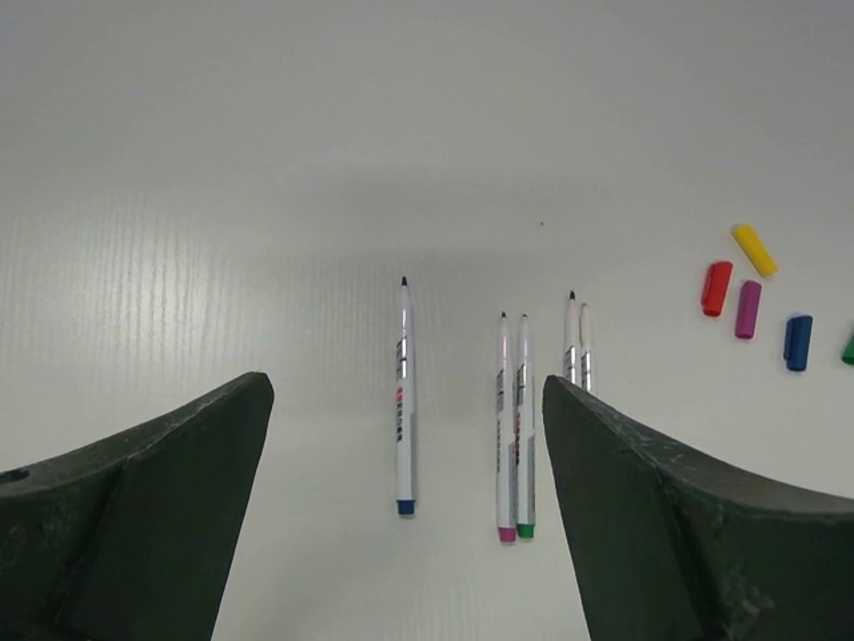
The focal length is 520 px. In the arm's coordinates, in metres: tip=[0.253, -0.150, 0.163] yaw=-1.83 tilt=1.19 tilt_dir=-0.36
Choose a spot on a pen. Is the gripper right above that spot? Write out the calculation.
Pen: at (404, 417)
Going straight down, the gripper lands at: (361, 438)
Gap right in the picture ≈ 0.023 m
Gap up in the picture ≈ 0.011 m
Picture right, in the arm's axes = (cos(yaw), sin(yaw)) = (cos(-1.83), sin(-1.83)) = (-0.256, -0.967)
Picture up, in the arm's axes = (-sin(yaw), cos(yaw)) = (0.967, -0.256)
Move = gap right × picture right + gap up × picture up = 0.023 × (-0.256, -0.967) + 0.011 × (0.967, -0.256) = (0.005, -0.025) m
Target = tip + move = (0.253, -0.150) + (0.005, -0.025) = (0.258, -0.175) m
Length of the move = √(0.005² + (-0.025)²) = 0.025 m
Lined up (within 0.02 m)? 0.025 ≥ 0.02, so no
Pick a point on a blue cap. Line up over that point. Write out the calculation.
Blue cap: at (798, 327)
Going straight down, the gripper lands at: (361, 438)
Gap right in the picture ≈ 0.306 m
Gap up in the picture ≈ 0.084 m
Picture right, in the arm's axes = (cos(yaw), sin(yaw)) = (cos(-1.83), sin(-1.83)) = (-0.256, -0.967)
Picture up, in the arm's axes = (-sin(yaw), cos(yaw)) = (0.967, -0.256)
Move = gap right × picture right + gap up × picture up = 0.306 × (-0.256, -0.967) + 0.084 × (0.967, -0.256) = (0.003, -0.317) m
Target = tip + move = (0.253, -0.150) + (0.003, -0.317) = (0.256, -0.467) m
Length of the move = √(0.003² + (-0.317)²) = 0.317 m
Lined up before moving (within 0.02 m)? 0.317 ≥ 0.02, so no
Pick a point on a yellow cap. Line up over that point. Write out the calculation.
Yellow cap: at (745, 237)
Going straight down, the gripper lands at: (361, 438)
Gap right in the picture ≈ 0.272 m
Gap up in the picture ≈ 0.151 m
Picture right, in the arm's axes = (cos(yaw), sin(yaw)) = (cos(-1.83), sin(-1.83)) = (-0.256, -0.967)
Picture up, in the arm's axes = (-sin(yaw), cos(yaw)) = (0.967, -0.256)
Move = gap right × picture right + gap up × picture up = 0.272 × (-0.256, -0.967) + 0.151 × (0.967, -0.256) = (0.076, -0.302) m
Target = tip + move = (0.253, -0.150) + (0.076, -0.302) = (0.329, -0.452) m
Length of the move = √(0.076² + (-0.302)²) = 0.311 m
Lined up before moving (within 0.02 m)? 0.311 ≥ 0.02, so no
